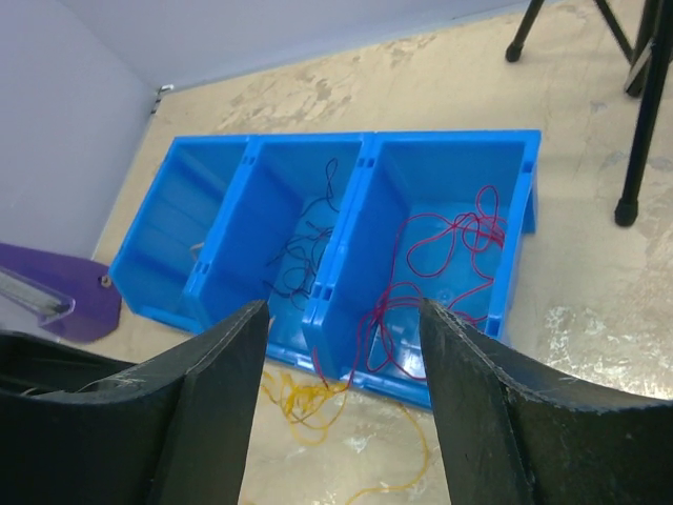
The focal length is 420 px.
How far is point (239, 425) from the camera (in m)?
0.11
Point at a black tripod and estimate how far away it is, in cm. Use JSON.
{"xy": [650, 55], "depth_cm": 29.5}
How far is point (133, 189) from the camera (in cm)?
75.4
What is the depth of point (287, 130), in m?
0.64
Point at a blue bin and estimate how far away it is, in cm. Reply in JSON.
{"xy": [153, 265], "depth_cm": 54.3}
